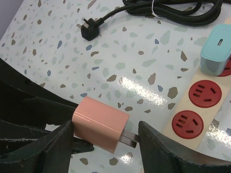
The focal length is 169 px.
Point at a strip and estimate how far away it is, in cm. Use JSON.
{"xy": [193, 109], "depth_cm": 21.5}
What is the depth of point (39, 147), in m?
0.087
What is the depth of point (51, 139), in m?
0.100
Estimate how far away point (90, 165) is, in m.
0.294
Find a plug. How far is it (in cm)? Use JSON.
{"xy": [100, 124], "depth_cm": 13.9}
